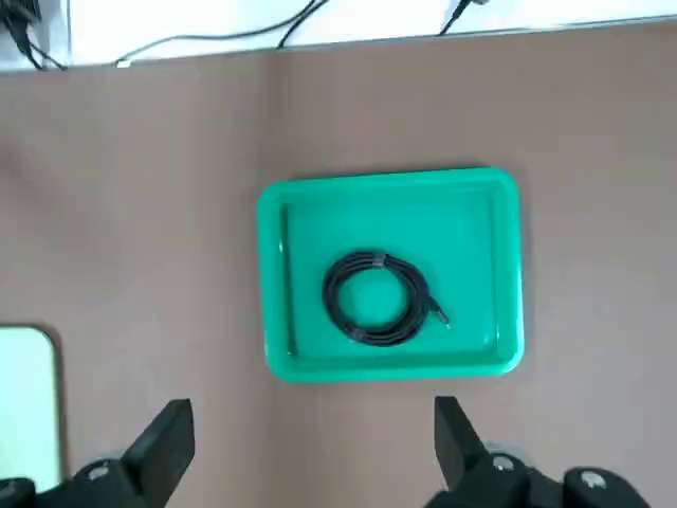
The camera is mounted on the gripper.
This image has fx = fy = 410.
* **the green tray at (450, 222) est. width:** 339 millimetres.
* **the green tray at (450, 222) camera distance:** 547 millimetres.
